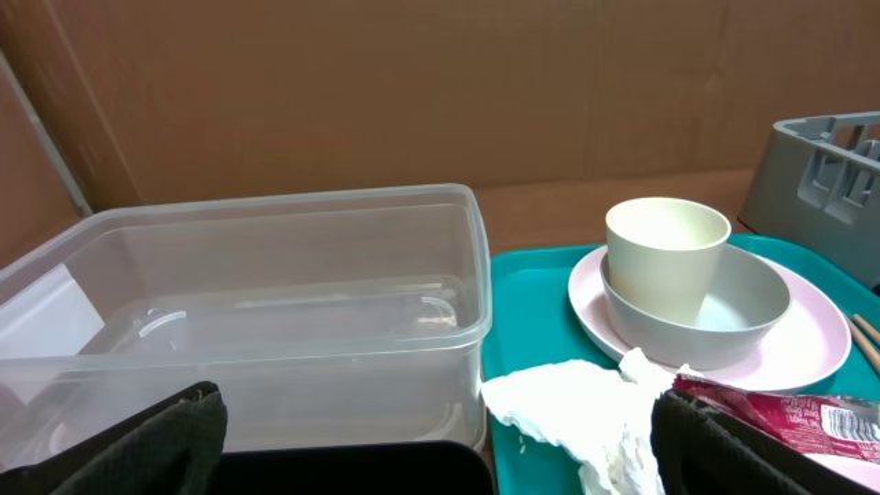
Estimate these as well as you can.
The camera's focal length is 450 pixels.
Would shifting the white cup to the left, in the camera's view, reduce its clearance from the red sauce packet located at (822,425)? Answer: no
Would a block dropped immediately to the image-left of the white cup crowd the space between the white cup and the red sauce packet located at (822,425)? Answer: no
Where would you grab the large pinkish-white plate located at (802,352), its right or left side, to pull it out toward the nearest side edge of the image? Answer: right
